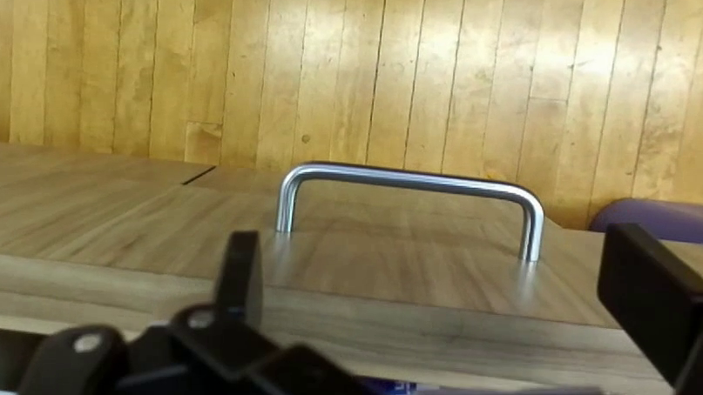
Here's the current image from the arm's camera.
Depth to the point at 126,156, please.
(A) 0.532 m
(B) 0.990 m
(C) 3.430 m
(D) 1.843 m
B
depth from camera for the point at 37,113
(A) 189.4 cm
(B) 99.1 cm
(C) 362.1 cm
B
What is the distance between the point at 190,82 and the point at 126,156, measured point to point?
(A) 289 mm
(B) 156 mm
B
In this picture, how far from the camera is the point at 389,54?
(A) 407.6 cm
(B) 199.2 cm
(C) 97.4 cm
C
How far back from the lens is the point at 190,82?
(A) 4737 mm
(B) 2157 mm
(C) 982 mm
C
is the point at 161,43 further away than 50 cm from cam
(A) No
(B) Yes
B
